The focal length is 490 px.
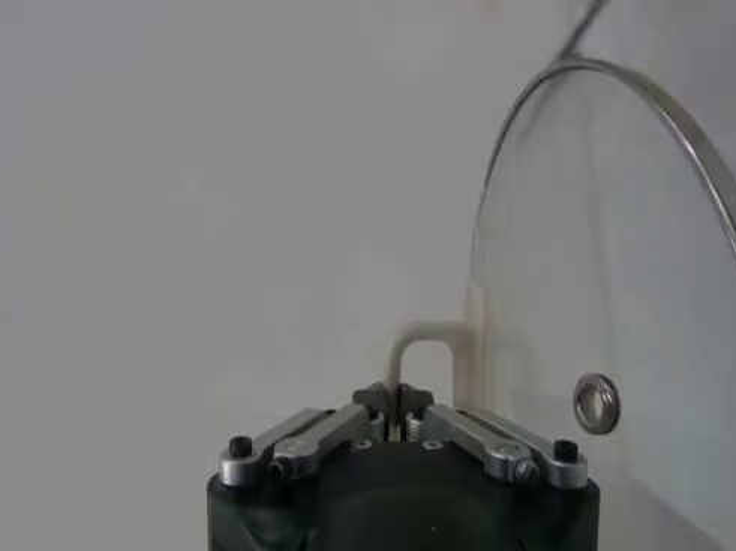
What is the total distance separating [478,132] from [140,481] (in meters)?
0.548

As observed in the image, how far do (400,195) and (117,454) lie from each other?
1.433ft

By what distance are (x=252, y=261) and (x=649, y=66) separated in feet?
1.391

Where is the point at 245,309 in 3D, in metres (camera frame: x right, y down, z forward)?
(-0.136, 0.037, 0.543)

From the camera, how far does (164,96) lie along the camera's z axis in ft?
1.808

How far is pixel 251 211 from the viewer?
54.6 cm

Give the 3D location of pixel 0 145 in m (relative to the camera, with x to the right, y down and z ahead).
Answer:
(-0.427, -0.150, 0.562)

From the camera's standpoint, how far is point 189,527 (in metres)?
0.551

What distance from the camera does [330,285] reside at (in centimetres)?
54.3

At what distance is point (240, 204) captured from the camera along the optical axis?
546mm

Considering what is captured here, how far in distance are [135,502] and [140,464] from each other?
0.045 m

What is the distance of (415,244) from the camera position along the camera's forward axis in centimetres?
54.6

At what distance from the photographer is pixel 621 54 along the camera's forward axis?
47.3 cm

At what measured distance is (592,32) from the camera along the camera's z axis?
0.523 meters
